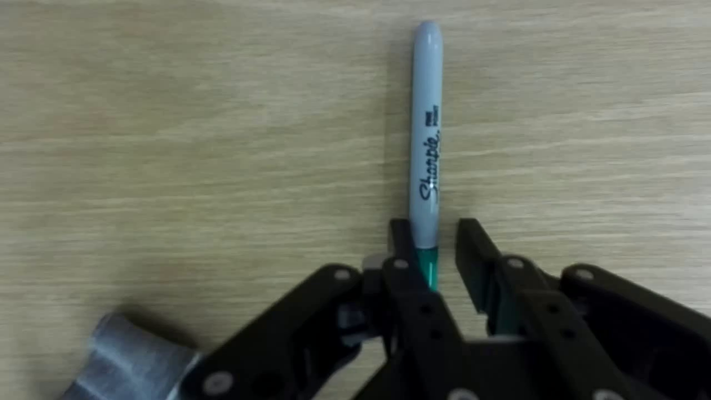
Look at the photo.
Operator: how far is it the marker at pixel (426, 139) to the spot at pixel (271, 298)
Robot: 9.9 cm.
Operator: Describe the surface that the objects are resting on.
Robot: They are on a flat, light tan surface with a wood-grain pattern.
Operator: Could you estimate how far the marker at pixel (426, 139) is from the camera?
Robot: 16.0 cm.
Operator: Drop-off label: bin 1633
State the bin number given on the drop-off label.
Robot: Bin 1633
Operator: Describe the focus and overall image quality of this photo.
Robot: The image is somewhat soft and low in resolution, though the main shapes are easy to make out.
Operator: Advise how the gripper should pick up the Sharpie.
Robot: Close the jaws gently on opposite sides of its narrow body, then lift it straight up.
